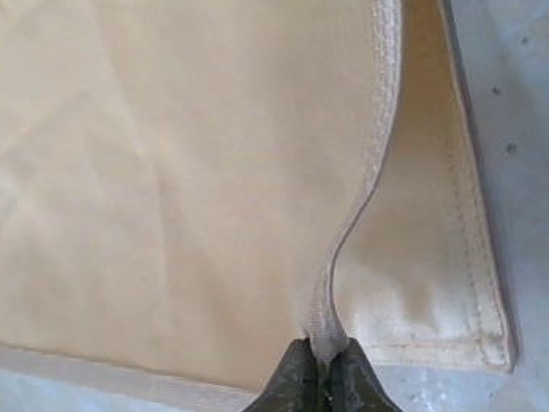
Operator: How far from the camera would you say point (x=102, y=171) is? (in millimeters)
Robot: 217
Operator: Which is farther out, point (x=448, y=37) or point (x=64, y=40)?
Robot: point (x=64, y=40)
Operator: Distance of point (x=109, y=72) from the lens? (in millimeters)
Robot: 195
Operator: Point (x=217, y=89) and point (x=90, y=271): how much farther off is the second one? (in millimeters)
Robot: 72
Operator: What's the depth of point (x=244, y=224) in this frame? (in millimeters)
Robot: 191
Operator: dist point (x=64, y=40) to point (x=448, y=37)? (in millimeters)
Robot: 113
